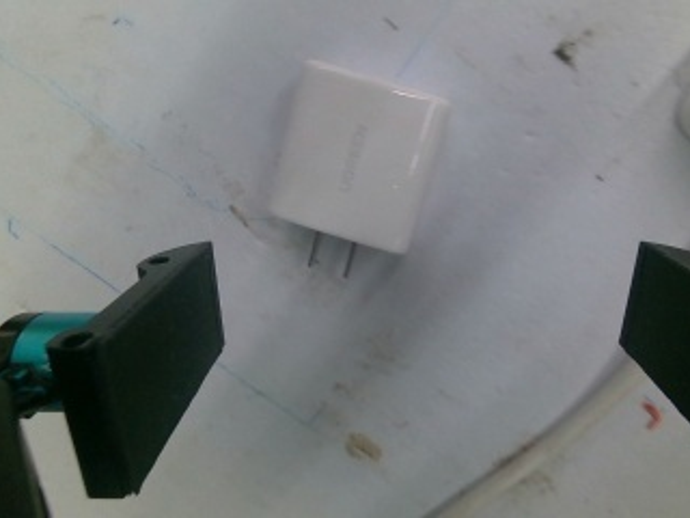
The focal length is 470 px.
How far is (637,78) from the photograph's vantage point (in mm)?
146

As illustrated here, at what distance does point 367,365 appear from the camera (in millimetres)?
181

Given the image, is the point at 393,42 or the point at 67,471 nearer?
the point at 393,42

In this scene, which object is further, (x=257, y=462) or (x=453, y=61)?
(x=257, y=462)

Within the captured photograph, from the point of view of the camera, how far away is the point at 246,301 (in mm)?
185

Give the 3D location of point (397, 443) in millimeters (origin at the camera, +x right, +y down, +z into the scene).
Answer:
(22, 74, 186)

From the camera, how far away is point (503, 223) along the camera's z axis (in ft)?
0.531

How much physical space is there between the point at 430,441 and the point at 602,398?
0.067 m

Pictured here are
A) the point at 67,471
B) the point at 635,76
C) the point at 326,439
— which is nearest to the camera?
the point at 635,76

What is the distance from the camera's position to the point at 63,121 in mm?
182

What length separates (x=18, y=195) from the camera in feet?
0.628

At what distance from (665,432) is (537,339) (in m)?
0.061

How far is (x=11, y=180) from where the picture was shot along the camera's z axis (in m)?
0.191

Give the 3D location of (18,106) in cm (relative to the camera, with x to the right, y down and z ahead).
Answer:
(-12.3, -5.8, 18.4)

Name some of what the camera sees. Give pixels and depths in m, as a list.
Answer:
- white square charger plug [359, 169]: 0.140 m

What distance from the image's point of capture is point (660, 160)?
149 mm

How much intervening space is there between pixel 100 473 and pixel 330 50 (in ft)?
0.460

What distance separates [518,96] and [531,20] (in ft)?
0.078
